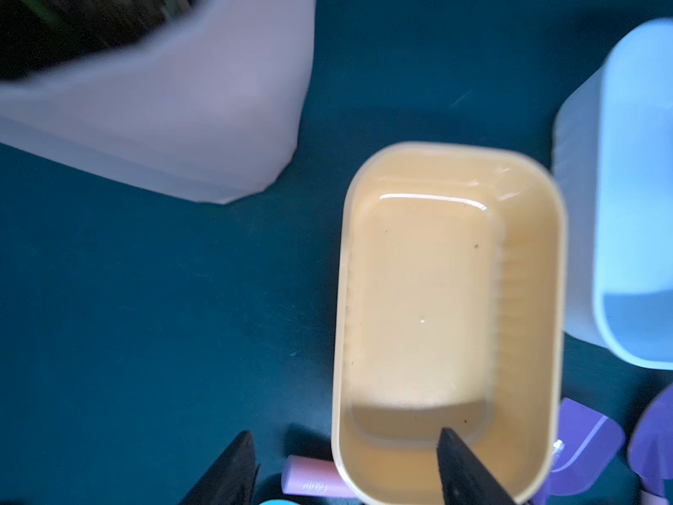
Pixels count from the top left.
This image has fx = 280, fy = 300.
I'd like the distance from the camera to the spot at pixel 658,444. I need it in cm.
25.3 cm
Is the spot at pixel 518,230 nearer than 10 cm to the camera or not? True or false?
false
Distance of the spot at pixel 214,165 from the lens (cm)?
15.3 cm
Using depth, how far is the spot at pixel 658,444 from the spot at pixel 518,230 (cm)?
24.9 cm
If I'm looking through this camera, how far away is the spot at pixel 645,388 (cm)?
26.0 cm
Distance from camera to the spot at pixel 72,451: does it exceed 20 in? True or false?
false
